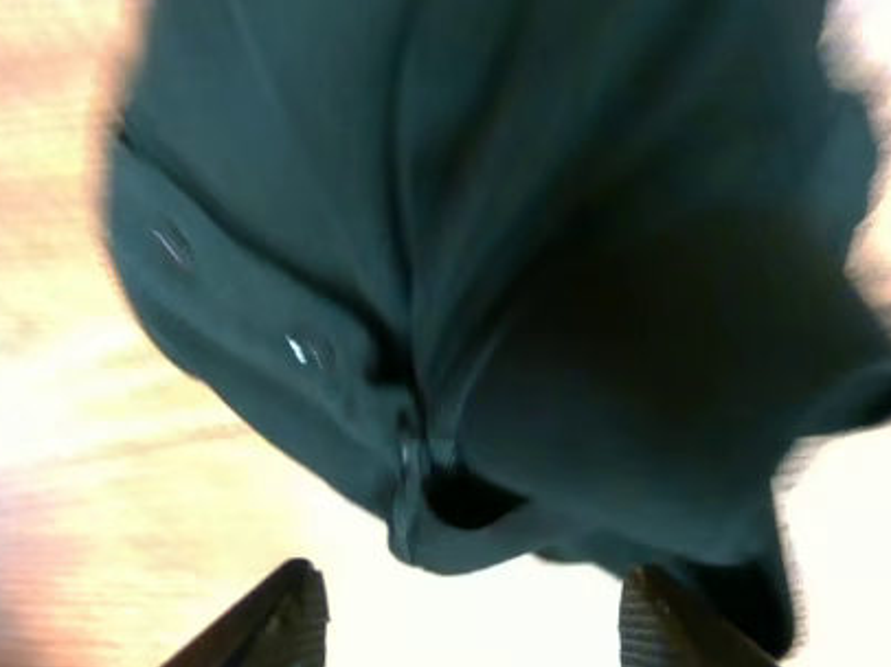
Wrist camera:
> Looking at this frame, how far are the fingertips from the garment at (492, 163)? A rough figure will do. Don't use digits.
twelve centimetres
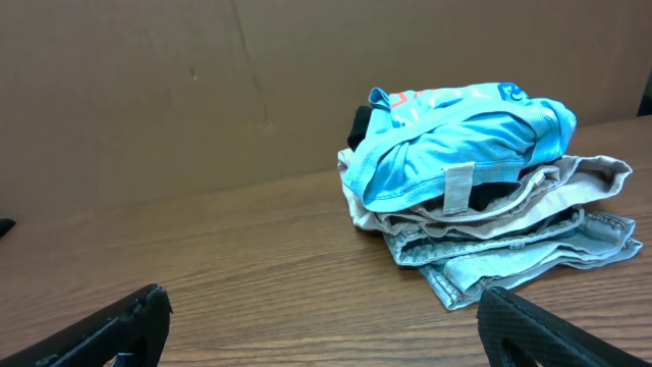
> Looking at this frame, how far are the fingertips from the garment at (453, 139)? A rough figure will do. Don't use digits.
twenty-five centimetres
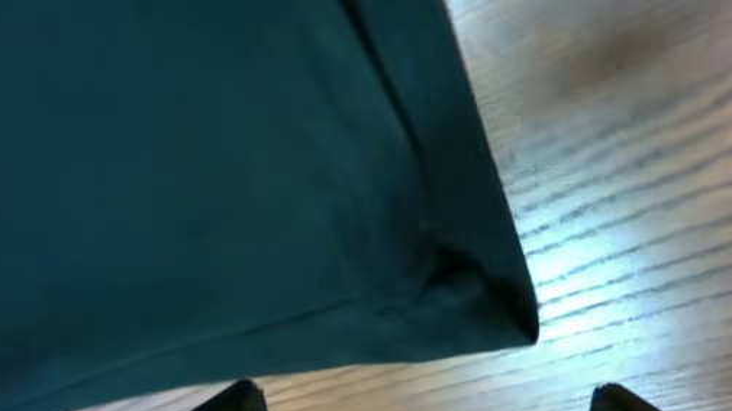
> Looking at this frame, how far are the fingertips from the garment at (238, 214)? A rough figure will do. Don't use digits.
twelve centimetres
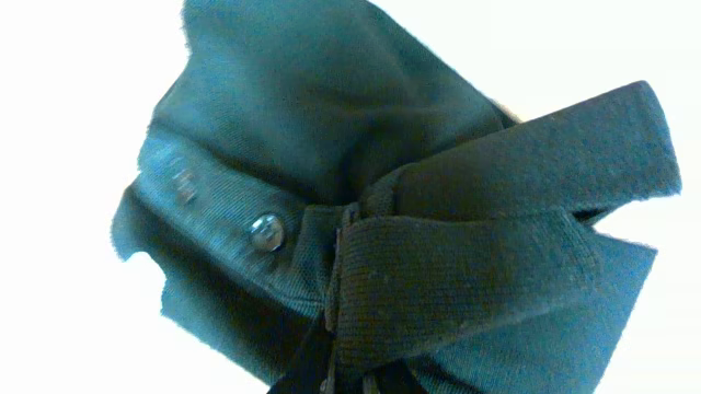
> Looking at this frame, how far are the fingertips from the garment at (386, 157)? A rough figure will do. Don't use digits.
nine centimetres
